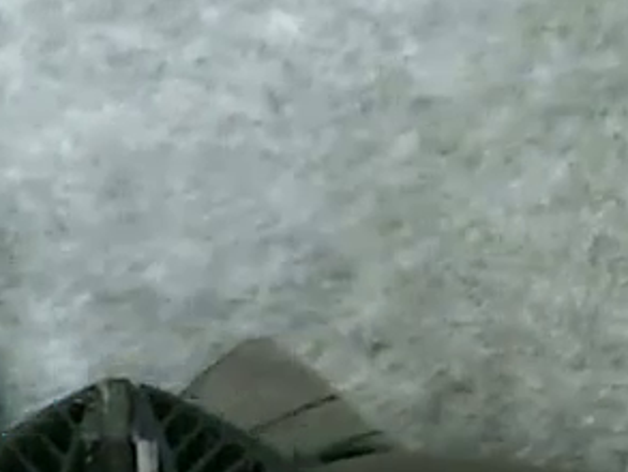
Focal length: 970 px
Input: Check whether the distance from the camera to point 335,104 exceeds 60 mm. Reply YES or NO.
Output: YES
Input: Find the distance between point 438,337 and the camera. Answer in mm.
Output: 126 mm
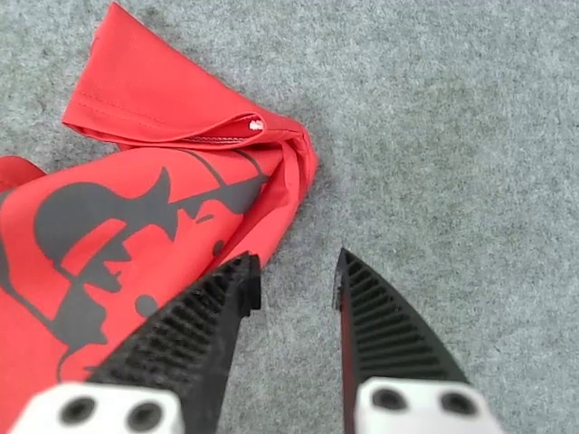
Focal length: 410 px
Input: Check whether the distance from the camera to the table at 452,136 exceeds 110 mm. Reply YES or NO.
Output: YES
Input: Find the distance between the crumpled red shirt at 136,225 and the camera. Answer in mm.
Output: 189 mm
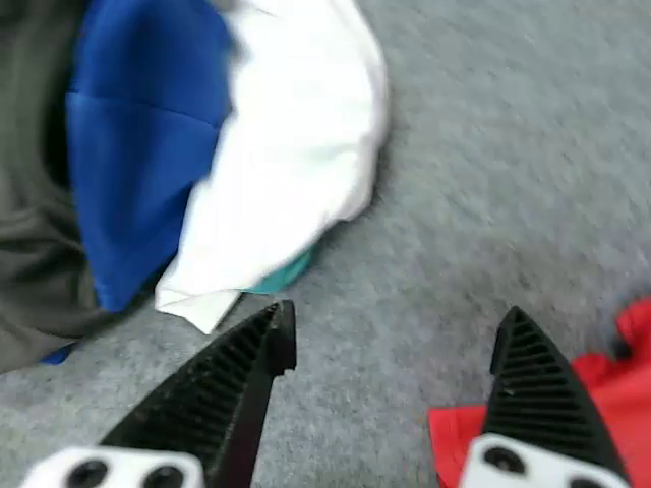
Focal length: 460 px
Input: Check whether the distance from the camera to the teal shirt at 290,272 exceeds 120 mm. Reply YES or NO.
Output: YES
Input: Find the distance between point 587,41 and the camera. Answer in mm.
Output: 345 mm
